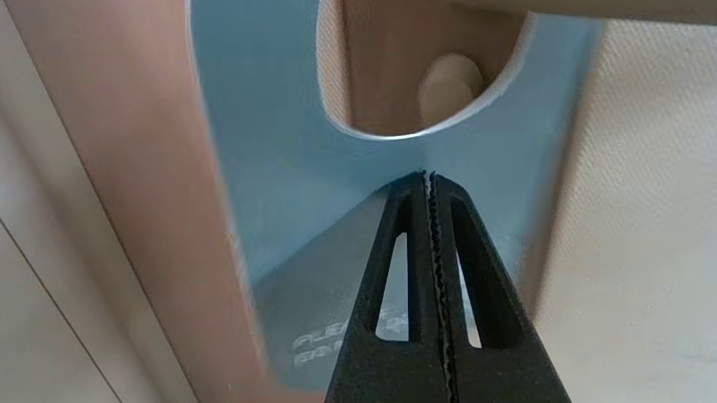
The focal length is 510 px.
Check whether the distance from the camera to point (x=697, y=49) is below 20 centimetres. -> Yep
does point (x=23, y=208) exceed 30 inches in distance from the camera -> Nope
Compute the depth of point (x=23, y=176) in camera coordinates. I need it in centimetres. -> 45.7 centimetres
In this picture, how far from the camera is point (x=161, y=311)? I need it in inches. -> 25.7 inches
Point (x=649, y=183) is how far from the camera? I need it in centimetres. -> 17.1 centimetres
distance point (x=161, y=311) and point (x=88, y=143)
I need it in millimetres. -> 248 millimetres
